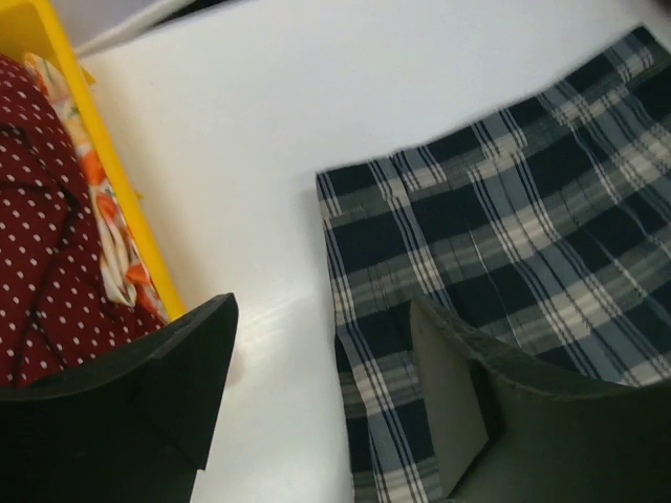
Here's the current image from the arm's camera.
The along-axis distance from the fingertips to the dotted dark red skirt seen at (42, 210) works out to 14.2 cm.
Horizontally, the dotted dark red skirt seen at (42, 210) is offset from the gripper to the left.
